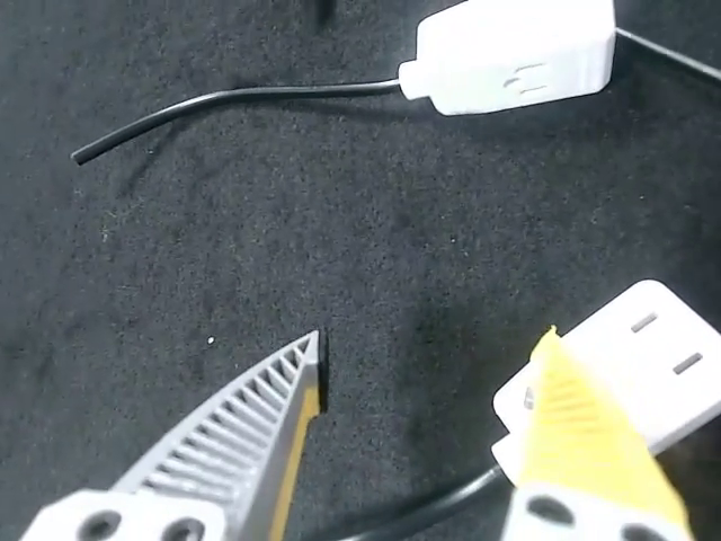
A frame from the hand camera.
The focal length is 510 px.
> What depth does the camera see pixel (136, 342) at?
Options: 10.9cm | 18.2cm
18.2cm
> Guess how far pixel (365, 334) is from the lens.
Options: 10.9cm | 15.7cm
15.7cm
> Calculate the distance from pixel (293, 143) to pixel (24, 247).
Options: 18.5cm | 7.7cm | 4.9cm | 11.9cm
11.9cm
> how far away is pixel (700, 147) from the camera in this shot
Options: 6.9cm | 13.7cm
13.7cm
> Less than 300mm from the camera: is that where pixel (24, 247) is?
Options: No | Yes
Yes
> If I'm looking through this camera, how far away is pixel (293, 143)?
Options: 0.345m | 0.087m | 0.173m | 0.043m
0.173m
